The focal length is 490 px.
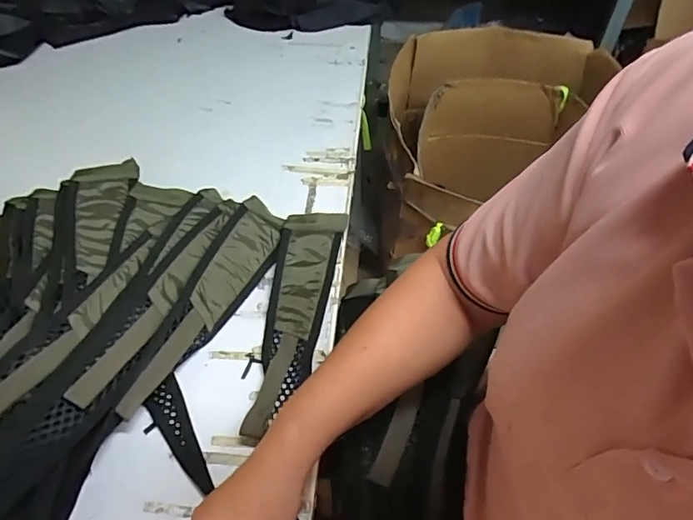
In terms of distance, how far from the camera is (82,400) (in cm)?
41.7

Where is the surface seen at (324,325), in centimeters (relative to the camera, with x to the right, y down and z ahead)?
(-2.4, 7.2, 53.5)

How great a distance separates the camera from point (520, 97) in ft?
4.377

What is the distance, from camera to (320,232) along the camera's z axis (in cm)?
60.0

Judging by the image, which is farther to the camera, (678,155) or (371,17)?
(371,17)

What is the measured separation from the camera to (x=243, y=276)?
0.565 m

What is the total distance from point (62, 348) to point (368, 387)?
11.34 inches

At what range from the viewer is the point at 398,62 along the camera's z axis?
1.254 metres

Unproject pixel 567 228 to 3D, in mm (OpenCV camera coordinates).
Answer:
(124, -17, 272)

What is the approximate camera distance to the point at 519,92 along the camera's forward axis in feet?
4.323

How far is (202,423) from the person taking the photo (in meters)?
0.471

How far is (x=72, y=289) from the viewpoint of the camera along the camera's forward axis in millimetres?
501

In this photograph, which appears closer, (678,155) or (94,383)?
(678,155)

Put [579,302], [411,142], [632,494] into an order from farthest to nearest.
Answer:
[411,142] → [579,302] → [632,494]

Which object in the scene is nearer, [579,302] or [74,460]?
[579,302]

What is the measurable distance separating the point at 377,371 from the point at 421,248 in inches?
26.62

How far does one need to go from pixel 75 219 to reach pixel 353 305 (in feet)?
1.119

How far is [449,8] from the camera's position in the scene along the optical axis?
2.227 meters

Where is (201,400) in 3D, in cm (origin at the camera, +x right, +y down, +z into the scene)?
(-14.6, 14.1, 48.8)

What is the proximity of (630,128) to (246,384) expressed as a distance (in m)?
0.401

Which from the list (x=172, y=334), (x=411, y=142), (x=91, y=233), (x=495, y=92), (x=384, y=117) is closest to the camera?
(x=172, y=334)

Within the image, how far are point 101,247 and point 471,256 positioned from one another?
405mm

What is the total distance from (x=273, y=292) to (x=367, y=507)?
0.248m
